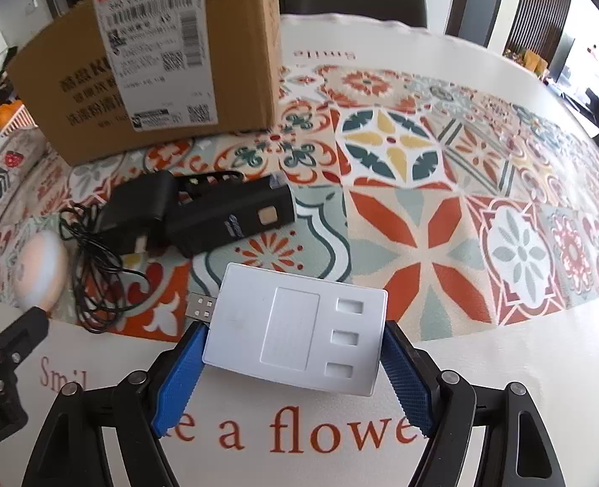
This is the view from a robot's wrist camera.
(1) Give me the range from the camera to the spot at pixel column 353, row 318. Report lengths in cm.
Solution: It's about 10.7 centimetres away.
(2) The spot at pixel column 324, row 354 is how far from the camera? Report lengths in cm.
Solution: Looks like 10.1 centimetres.
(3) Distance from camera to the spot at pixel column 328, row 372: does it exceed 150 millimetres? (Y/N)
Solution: N
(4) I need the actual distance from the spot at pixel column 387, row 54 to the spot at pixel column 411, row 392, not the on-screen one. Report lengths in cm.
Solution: About 39.2 centimetres, straight-line.
